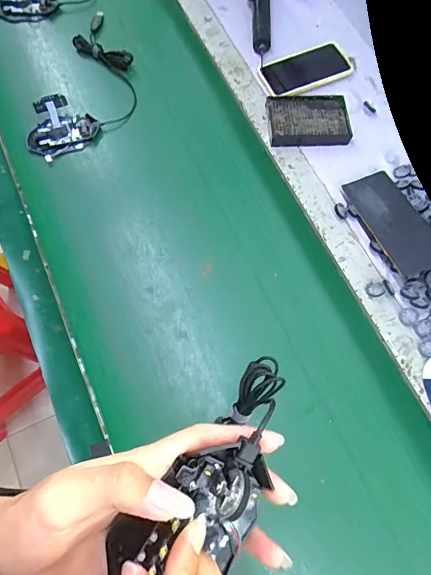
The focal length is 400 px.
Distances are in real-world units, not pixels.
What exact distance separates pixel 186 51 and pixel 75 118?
0.24 m

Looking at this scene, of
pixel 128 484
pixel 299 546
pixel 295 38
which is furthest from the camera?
pixel 295 38

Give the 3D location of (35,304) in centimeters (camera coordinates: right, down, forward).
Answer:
(-25.5, 2.4, 56.7)

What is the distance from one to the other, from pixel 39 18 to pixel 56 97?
0.697 feet

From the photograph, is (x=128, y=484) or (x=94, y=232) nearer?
(x=128, y=484)

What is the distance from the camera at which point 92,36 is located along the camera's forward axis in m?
0.72

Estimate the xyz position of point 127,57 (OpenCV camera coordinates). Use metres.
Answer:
(-0.154, -0.403, 0.703)

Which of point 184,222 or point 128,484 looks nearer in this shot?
point 128,484

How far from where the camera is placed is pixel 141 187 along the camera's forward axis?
2.052 ft

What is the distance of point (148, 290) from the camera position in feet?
1.91

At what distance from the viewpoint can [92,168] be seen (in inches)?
25.81

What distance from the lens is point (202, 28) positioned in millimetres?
750

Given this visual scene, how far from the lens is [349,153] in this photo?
0.66 metres

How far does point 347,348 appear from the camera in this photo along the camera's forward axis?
574mm

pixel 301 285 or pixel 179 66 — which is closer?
pixel 301 285

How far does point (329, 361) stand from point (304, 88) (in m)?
0.48

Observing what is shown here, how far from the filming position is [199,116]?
678 millimetres

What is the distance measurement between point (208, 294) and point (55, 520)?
0.42 m

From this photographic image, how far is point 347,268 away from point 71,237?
16.55 inches

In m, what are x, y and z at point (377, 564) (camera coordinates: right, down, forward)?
(0.193, 0.330, 0.478)

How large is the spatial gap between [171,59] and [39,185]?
329 mm

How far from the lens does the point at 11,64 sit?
742mm

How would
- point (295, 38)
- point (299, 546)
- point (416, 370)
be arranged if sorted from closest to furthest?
point (299, 546) < point (416, 370) < point (295, 38)
